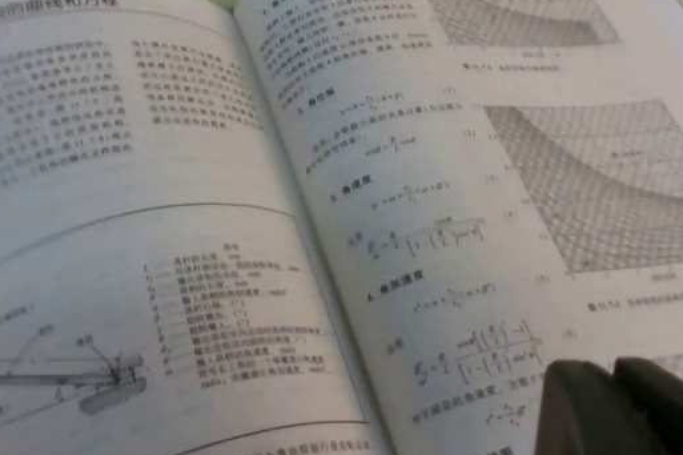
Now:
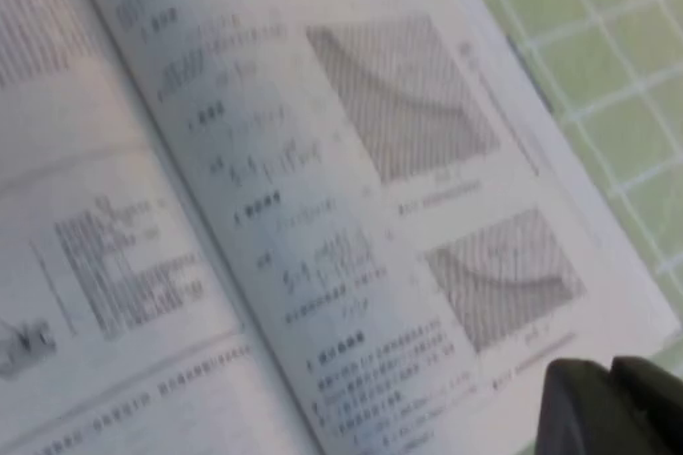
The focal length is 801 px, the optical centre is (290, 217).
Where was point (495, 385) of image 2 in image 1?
out of view
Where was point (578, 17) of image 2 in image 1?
out of view
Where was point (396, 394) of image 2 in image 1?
out of view
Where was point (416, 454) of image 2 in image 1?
out of view
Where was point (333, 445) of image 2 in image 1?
out of view
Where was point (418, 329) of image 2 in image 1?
out of view
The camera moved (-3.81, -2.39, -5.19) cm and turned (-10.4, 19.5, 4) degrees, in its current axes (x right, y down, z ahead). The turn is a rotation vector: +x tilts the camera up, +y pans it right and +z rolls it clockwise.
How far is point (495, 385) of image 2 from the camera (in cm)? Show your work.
In image 1: out of view, so can't triangulate
Estimated depth ≈ 32.5 cm
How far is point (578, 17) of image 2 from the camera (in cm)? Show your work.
In image 1: out of view, so can't triangulate
Estimated depth ≈ 45.1 cm
